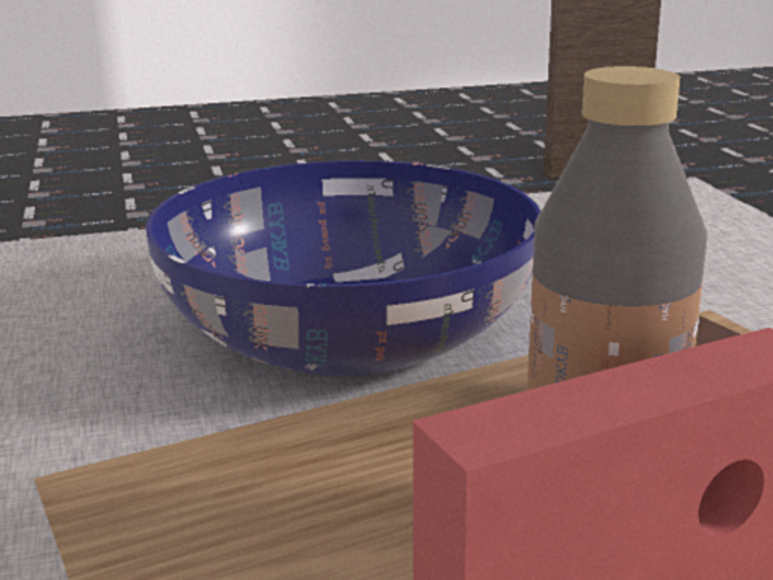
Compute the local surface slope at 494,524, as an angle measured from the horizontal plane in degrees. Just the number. 90
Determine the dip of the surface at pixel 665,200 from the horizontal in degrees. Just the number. 65
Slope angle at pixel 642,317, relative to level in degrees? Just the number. 90
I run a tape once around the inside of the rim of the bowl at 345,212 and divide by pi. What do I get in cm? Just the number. 19.9
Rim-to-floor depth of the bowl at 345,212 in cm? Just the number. 6.1
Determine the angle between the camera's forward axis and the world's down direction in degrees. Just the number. 68
